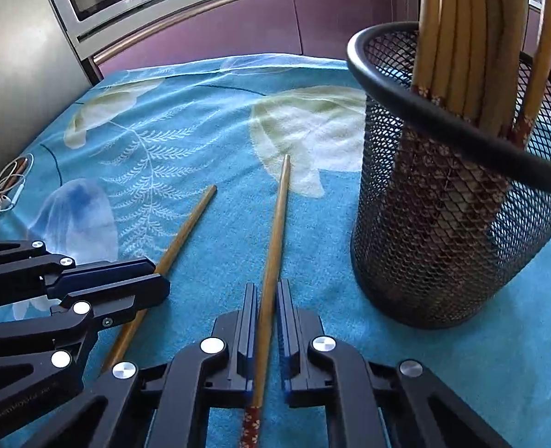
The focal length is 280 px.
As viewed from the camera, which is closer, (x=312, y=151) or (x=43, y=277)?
(x=43, y=277)

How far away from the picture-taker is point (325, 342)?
82 mm

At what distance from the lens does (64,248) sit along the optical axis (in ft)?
0.562

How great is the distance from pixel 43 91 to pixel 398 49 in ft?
1.805

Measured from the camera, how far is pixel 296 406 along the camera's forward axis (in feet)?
0.231

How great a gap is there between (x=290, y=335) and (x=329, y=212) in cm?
8.3

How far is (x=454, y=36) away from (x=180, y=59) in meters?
0.741

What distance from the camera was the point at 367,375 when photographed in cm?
6.7

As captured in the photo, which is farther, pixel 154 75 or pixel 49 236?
pixel 154 75

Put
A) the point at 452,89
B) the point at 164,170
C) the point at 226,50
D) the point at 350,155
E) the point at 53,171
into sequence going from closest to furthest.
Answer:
the point at 452,89 < the point at 350,155 < the point at 164,170 < the point at 53,171 < the point at 226,50

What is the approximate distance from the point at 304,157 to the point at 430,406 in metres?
0.159

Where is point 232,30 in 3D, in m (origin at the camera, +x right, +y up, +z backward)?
(-0.124, 0.581, -0.698)

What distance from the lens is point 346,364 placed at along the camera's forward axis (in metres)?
0.072

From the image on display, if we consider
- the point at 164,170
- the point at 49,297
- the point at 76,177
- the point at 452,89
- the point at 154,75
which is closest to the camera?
the point at 452,89

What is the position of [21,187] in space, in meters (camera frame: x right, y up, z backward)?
(-0.321, 0.046, -0.248)

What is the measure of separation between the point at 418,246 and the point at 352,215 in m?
0.066

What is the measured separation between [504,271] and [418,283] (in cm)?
3.5

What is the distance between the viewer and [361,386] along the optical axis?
0.063 meters

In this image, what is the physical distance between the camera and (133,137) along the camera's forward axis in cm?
23.5

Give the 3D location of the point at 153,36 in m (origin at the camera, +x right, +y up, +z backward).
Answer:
(-0.297, 0.464, -0.535)

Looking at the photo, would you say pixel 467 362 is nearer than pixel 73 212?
Yes

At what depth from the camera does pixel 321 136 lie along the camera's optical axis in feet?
0.633

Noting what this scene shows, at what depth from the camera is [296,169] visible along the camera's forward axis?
0.178 m
